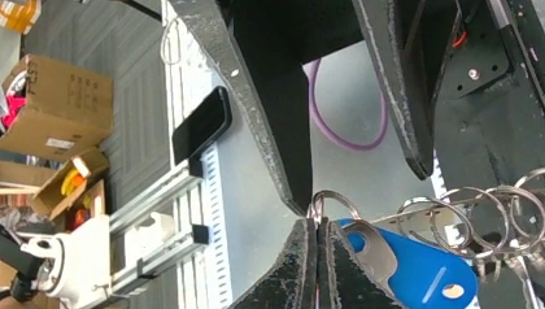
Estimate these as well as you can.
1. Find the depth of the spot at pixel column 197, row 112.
~0.906 metres
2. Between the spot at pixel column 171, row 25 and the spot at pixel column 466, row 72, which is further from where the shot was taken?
the spot at pixel column 171, row 25
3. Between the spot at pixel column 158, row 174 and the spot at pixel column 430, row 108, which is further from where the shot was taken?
the spot at pixel column 158, row 174
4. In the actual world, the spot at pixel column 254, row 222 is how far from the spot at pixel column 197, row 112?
~0.233 metres
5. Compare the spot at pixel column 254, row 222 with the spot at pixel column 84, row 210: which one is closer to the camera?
the spot at pixel column 254, row 222
